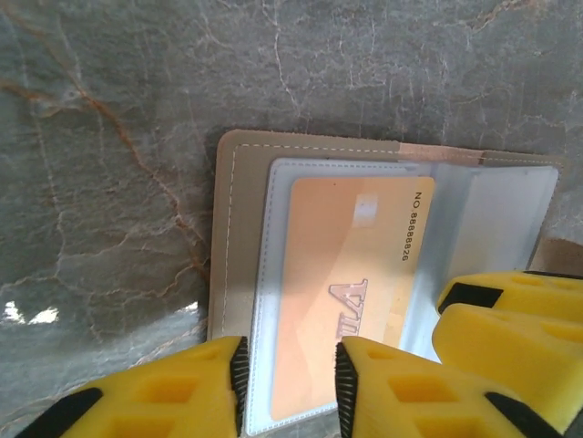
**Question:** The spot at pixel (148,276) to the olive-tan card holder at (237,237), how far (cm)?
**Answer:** 2.6 cm

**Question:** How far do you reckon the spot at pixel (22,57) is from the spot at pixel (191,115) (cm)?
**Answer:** 3.4 cm

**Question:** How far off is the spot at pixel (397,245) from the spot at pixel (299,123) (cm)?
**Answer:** 5.4 cm

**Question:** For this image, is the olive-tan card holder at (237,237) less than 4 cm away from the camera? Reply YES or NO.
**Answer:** NO

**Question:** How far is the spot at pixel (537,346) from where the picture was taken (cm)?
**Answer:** 8.4 cm

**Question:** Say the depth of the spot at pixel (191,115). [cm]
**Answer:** 8.7 cm

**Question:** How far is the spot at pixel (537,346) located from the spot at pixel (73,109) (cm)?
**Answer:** 11.8 cm

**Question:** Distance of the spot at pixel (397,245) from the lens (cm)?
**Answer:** 12.2 cm

